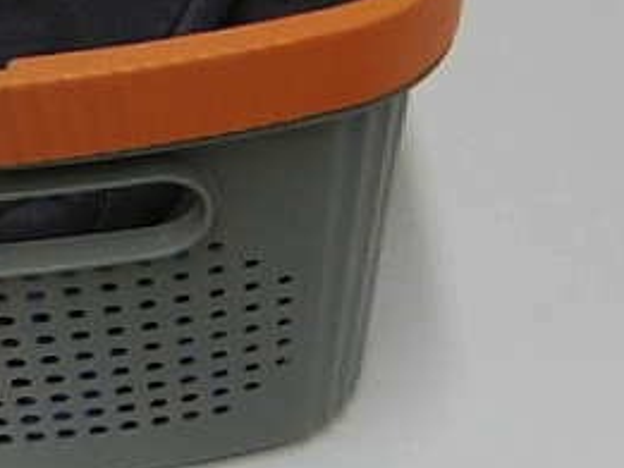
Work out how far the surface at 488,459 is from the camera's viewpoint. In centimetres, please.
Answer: 41.9 centimetres.
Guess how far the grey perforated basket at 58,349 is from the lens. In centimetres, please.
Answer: 34.0 centimetres.
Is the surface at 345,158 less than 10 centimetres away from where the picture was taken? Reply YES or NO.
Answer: NO.
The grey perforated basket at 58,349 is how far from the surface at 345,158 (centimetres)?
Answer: 10.3 centimetres.
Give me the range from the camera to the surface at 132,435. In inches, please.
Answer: 14.9 inches.
